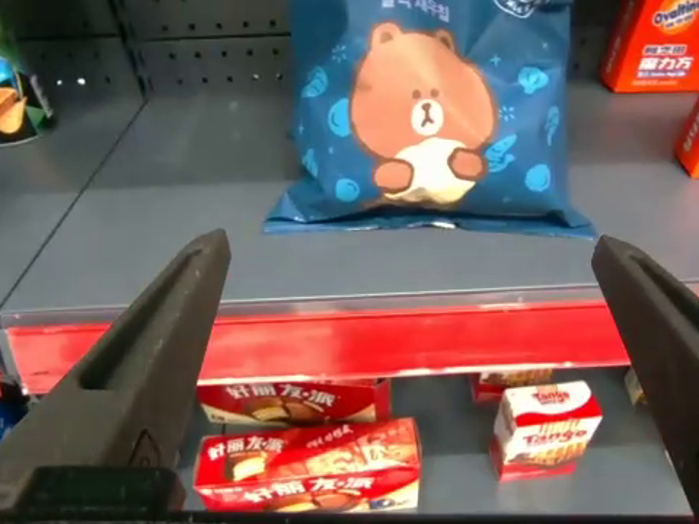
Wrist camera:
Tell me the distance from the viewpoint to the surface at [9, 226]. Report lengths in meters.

0.336m

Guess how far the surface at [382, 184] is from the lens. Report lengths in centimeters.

26.7cm

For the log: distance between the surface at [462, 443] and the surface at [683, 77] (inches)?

18.2in

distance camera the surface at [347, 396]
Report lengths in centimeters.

56.9cm

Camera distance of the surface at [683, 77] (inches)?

16.2in

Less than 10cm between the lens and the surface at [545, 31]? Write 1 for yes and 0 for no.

0

